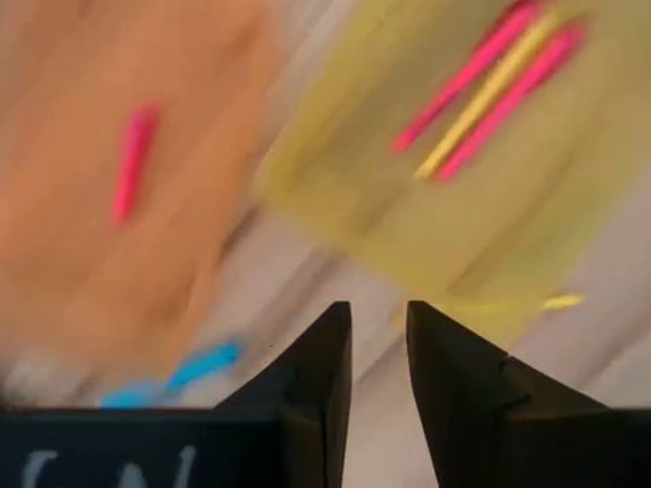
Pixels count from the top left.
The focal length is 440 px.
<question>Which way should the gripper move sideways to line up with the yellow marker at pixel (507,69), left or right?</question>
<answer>right</answer>
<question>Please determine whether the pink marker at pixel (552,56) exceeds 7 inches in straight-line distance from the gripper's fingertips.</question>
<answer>yes</answer>
